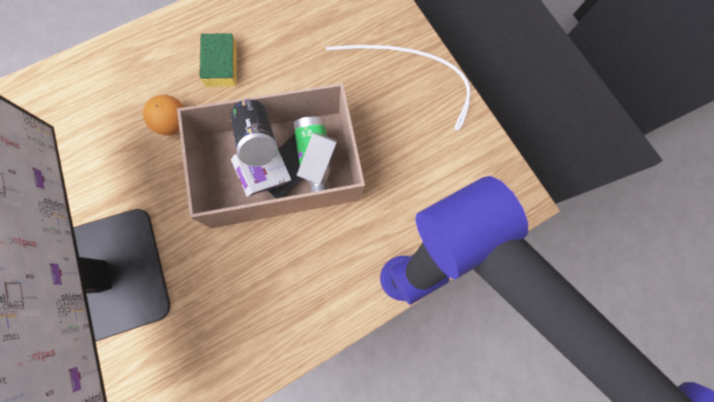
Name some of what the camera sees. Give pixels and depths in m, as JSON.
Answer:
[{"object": "block", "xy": [316, 157], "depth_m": 0.685}, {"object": "monitor", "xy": [60, 278], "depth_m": 0.587}, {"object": "sponge", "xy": [217, 60], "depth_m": 0.819}, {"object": "box", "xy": [261, 175], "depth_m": 0.727}]

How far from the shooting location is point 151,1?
5.521 ft

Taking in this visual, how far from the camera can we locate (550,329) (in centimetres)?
33.6

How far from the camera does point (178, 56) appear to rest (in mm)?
859

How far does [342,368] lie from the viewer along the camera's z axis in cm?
141.4

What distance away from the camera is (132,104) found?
2.716 ft

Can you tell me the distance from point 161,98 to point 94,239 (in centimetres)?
29.6

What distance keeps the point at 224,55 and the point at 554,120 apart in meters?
0.761

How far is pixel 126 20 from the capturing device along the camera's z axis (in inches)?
65.24

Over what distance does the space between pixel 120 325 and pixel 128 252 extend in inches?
5.18

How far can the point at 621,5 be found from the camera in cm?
142.8

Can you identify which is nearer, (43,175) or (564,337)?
(564,337)

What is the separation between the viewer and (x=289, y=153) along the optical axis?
792 mm

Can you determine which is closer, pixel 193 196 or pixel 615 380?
pixel 615 380

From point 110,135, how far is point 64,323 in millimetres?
404

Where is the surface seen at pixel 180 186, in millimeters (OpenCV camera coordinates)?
(-354, -30, 797)

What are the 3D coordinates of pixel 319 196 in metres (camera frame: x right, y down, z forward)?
(-0.066, -0.008, 0.709)
